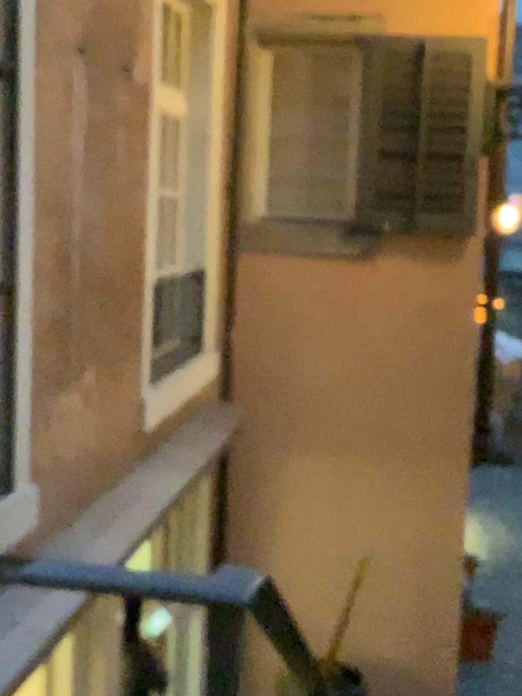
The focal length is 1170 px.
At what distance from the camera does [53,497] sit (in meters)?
4.46

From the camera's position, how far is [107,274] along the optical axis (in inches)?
194

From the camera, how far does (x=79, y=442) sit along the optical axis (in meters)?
4.73

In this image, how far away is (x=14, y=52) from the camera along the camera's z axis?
3.78 meters

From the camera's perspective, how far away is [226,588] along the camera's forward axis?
46.5 inches
